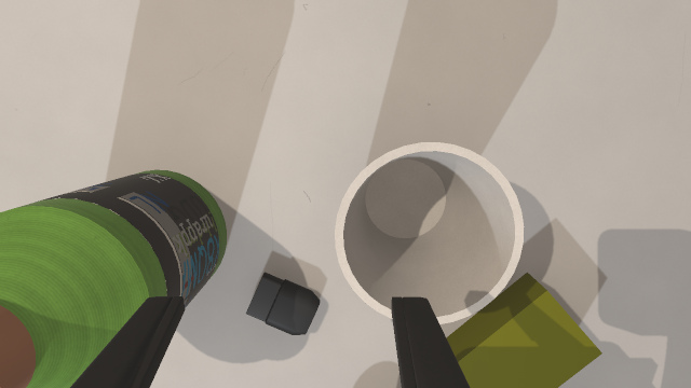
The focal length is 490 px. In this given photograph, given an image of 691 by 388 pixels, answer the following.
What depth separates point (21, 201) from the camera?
24.8cm

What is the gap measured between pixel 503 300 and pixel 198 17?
20.3cm

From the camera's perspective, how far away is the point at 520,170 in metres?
0.243

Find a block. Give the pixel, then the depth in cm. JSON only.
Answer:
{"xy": [522, 341], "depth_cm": 23.0}

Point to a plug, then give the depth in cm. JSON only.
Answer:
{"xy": [284, 305], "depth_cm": 24.2}

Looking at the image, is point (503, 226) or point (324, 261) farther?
point (324, 261)

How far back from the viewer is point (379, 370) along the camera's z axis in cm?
26.1

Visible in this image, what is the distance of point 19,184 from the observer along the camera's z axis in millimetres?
247

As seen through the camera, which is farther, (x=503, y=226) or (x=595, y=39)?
(x=595, y=39)

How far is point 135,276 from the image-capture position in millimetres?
151

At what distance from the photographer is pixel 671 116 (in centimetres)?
23.8

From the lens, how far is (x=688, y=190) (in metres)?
0.244

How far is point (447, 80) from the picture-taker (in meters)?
0.236

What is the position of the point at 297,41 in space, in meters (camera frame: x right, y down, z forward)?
(-0.023, -0.073, 0.234)

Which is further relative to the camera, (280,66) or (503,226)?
(280,66)

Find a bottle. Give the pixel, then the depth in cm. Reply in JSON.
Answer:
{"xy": [97, 268], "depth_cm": 14.4}

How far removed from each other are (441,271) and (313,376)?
0.104 metres

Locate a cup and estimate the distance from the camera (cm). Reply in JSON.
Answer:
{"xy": [430, 230], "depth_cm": 24.4}

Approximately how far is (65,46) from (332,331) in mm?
192

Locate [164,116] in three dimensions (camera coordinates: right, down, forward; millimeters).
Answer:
(-88, -38, 241)

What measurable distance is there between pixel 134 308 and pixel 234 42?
137 mm
